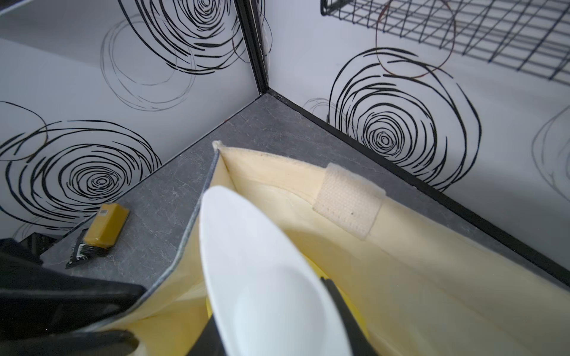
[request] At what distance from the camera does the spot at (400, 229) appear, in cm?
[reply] It's roughly 11 centimetres from the lens.
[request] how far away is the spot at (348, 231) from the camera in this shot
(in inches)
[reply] It's about 5 inches away.
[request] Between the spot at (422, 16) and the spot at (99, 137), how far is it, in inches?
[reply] 27 inches
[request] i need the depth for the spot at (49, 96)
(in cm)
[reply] Roughly 39 centimetres.
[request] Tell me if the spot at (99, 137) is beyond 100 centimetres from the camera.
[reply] No
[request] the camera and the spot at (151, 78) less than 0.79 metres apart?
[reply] Yes
